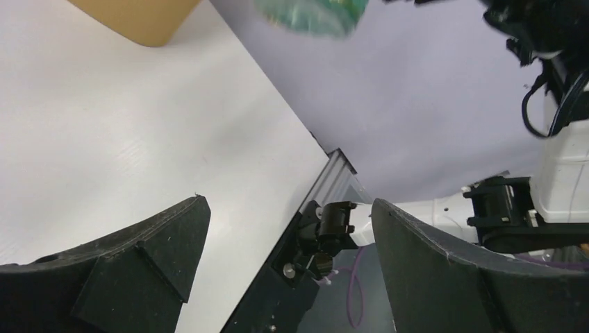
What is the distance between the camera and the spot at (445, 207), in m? ~0.459 m.
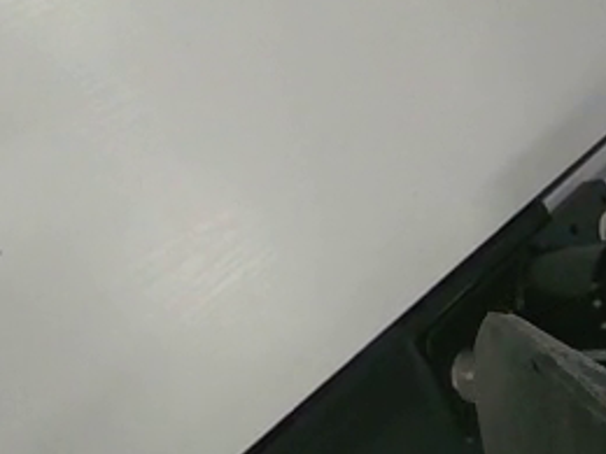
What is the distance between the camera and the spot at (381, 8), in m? ~0.581 m.
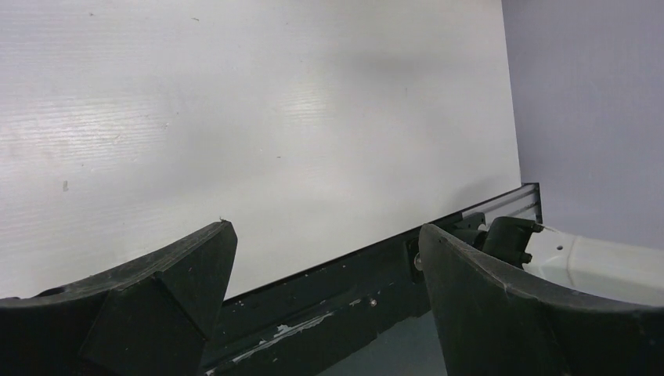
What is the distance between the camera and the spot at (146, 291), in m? ~0.082 m.
